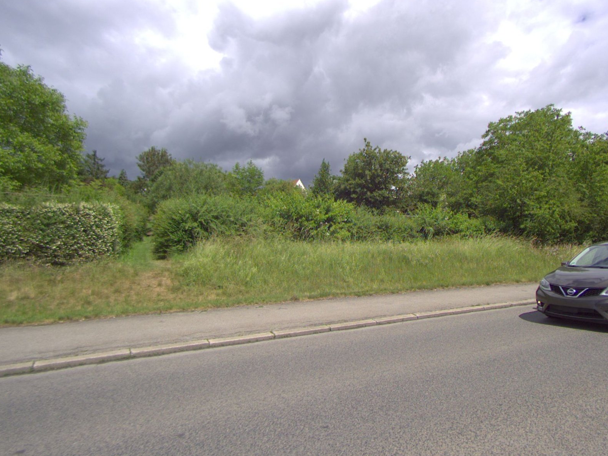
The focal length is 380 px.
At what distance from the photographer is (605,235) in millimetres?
24368

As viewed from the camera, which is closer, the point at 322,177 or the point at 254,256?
the point at 254,256

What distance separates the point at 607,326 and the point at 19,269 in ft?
40.8

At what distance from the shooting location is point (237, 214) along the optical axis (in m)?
14.3

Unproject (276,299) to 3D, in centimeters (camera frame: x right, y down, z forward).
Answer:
(-61, 153, 855)

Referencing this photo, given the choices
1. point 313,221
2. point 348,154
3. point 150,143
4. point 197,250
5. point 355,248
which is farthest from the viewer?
point 150,143

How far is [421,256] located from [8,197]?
1305cm

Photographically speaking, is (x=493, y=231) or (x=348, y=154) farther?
(x=348, y=154)

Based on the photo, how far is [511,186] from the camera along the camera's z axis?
2090cm

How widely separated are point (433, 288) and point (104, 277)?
8735 millimetres

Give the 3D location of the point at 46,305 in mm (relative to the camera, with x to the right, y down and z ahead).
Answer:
(-5471, 1588, 8473)

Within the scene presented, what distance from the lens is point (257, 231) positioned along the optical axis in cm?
1324

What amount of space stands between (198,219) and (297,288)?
196 inches

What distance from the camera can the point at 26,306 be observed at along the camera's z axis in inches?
328

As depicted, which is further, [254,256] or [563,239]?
[563,239]

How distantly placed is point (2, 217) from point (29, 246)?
0.85 meters

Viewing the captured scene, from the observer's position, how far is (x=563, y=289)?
23.1 ft

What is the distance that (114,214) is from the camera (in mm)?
10930

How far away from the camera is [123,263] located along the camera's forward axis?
1090 cm

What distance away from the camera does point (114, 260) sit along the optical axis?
11086 millimetres

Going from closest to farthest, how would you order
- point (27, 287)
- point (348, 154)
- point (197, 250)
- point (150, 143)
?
point (27, 287) < point (197, 250) < point (348, 154) < point (150, 143)

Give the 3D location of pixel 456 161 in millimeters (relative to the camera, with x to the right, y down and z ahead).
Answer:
(22036, -9185, 53513)

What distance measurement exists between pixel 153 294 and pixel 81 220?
2.90 meters
